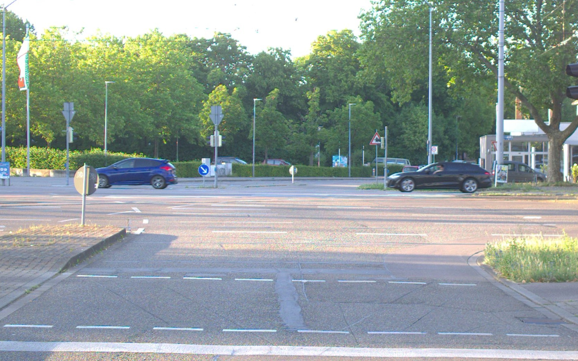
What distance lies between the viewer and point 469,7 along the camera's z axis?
209ft

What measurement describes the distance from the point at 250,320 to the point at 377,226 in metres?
15.2

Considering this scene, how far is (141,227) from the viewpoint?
85.5 feet

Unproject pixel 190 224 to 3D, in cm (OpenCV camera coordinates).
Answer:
(-224, 100, 2717)

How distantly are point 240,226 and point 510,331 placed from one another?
48.8 feet

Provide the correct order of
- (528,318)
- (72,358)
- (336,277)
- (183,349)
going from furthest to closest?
1. (336,277)
2. (528,318)
3. (183,349)
4. (72,358)

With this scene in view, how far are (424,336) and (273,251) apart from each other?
9287 mm

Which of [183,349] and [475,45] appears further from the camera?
[475,45]

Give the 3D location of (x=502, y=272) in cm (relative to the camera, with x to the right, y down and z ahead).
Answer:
(319, 137, 1789)

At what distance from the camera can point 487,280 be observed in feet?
55.6

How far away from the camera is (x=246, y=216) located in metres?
29.9

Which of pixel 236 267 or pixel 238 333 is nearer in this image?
pixel 238 333

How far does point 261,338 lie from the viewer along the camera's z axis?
11.0 meters

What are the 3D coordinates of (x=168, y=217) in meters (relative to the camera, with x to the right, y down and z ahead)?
(-2.96, 0.89, 29.56)

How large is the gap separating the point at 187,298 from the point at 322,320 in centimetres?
213

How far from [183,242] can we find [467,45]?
44.0 metres

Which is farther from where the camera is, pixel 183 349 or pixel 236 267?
pixel 236 267

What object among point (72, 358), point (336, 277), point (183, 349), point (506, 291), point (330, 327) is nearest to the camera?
point (72, 358)

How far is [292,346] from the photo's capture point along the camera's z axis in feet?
34.8

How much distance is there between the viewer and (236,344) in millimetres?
10570

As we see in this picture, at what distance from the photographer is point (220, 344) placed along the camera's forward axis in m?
10.6

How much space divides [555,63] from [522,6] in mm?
3753

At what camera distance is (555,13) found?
63104 millimetres
